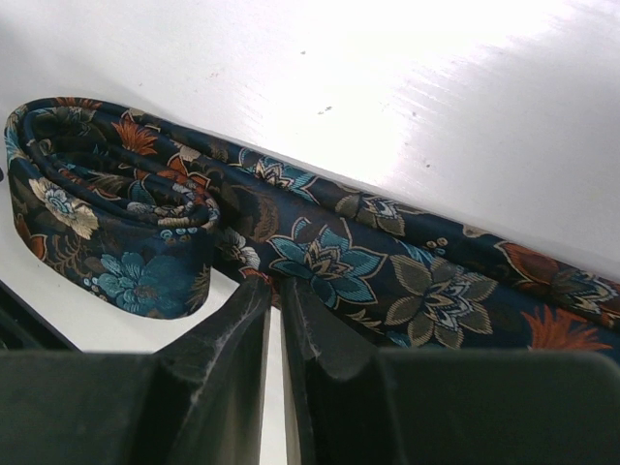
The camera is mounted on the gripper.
the loose coil located at (117, 214) distance from viewpoint: 126 mm
depth reading for the spot at pixel (543, 104): 110 mm
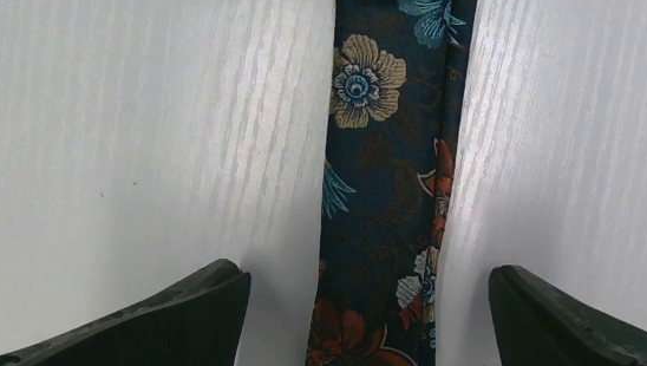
the spot at pixel (355, 17) distance from viewpoint: 143 mm
depth reading for the spot at pixel (257, 17): 157 mm
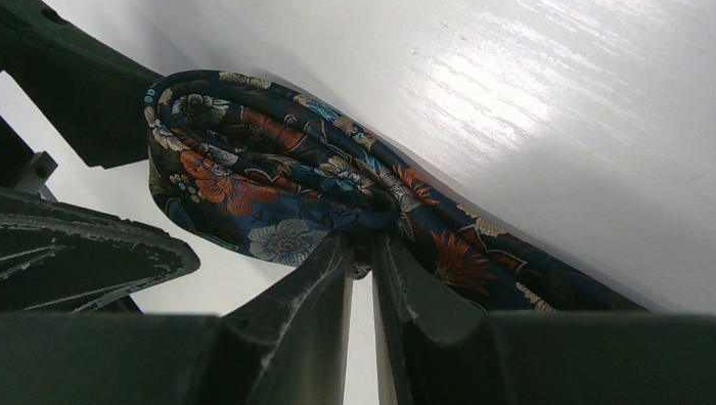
the spot at pixel (704, 254) distance from viewpoint: 99 mm
depth reading for the spot at pixel (234, 213): 147 mm
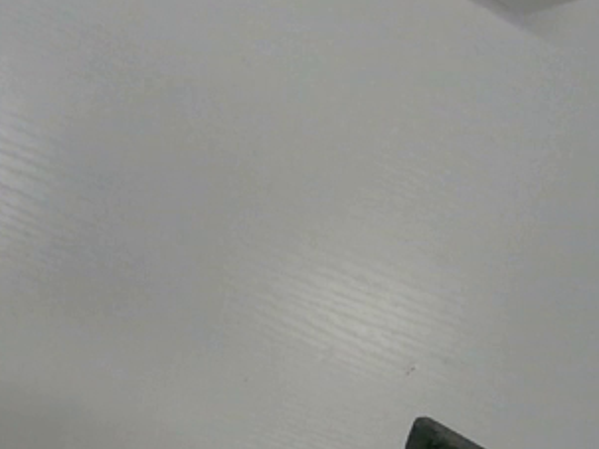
the spot at pixel (289, 165) distance from viewpoint: 337 mm
depth reading for the spot at pixel (552, 275): 411 mm
